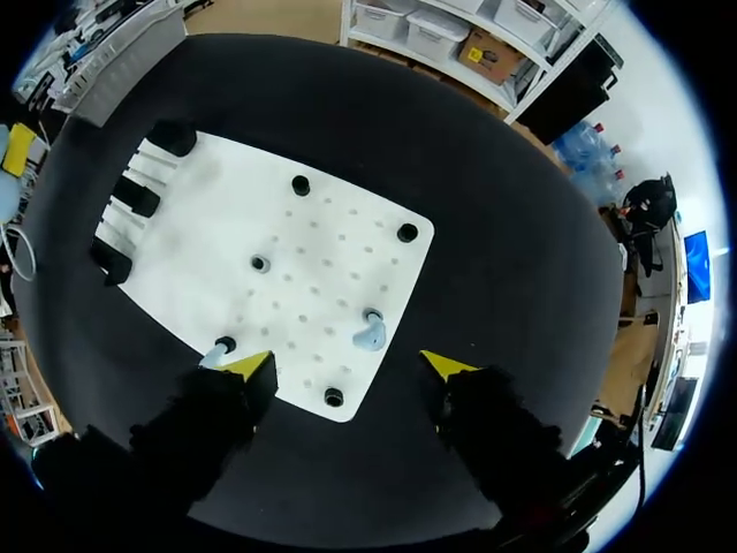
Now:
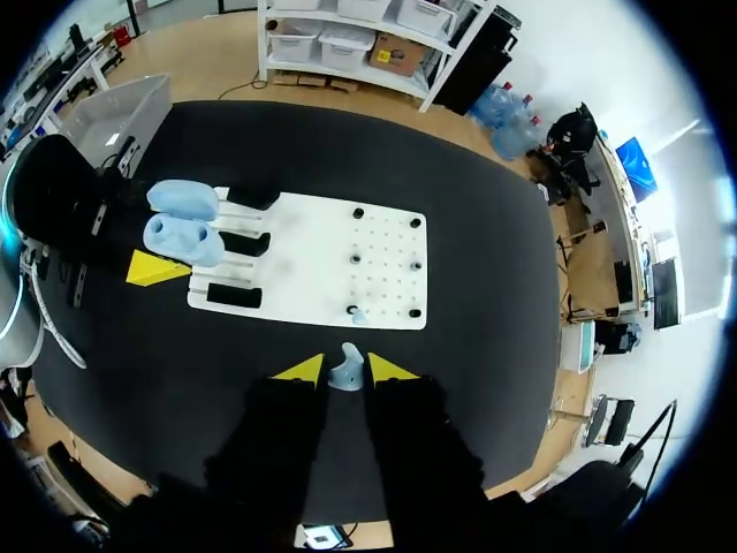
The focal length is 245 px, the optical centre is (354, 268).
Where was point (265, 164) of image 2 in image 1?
[223, 99]
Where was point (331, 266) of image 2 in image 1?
[222, 260]
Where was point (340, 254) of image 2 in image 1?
[244, 245]
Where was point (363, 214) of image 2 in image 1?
[310, 189]
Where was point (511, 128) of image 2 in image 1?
[593, 175]
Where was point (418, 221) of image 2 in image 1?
[413, 231]
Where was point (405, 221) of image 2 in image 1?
[390, 225]
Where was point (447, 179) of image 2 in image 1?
[500, 179]
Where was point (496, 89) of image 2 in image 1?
[587, 127]
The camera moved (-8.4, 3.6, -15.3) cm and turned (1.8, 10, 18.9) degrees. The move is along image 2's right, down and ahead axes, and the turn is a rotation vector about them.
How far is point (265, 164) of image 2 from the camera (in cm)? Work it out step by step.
Same point in image 1: (223, 99)
Lens distortion: too large to triangulate
Depth ≈ 30.2 cm
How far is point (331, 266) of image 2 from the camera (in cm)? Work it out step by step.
Same point in image 1: (222, 260)
Lens distortion: too large to triangulate
Depth ≈ 28.6 cm
